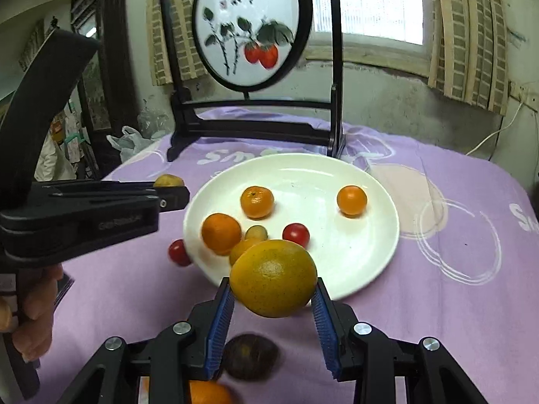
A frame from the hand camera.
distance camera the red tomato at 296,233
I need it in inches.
I'd say 9.7 inches.

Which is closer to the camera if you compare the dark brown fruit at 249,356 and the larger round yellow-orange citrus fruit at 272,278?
Pretty sure it's the larger round yellow-orange citrus fruit.

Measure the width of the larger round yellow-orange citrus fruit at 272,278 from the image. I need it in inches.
Something like 1.5 inches.

